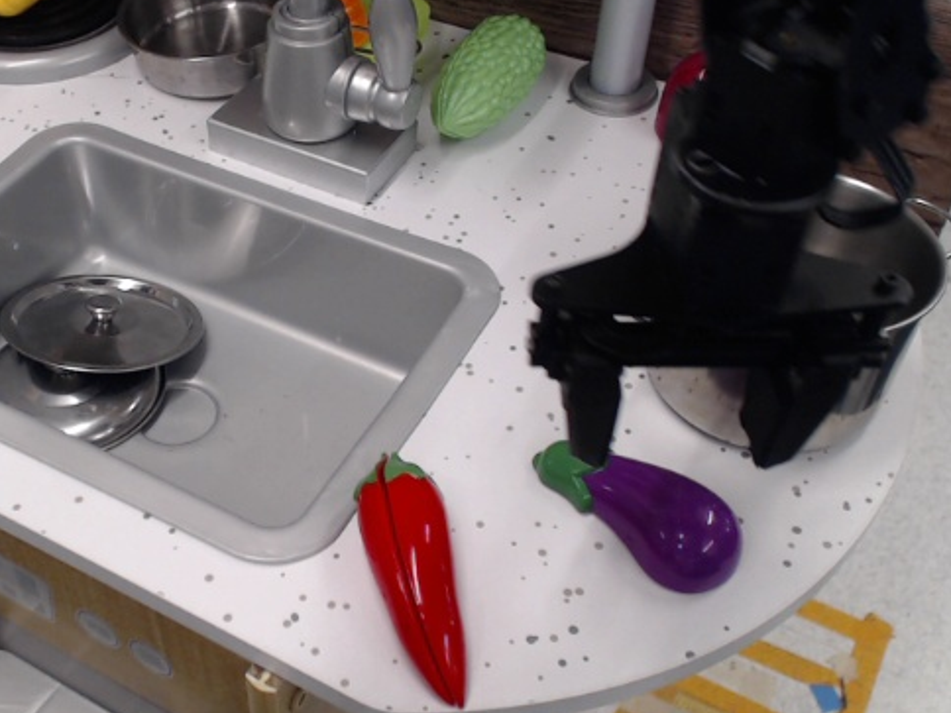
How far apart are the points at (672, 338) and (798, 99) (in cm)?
9.2
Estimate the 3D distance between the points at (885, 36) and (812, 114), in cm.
2.4
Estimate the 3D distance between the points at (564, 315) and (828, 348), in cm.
7.3
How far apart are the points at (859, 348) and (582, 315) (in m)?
0.076
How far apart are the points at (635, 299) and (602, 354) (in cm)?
1.8
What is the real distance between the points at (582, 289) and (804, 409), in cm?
7.6
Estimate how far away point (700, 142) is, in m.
0.297
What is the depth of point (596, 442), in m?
0.358
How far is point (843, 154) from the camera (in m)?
0.277
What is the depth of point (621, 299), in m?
0.328
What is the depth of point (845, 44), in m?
0.250
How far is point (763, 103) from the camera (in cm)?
27.5
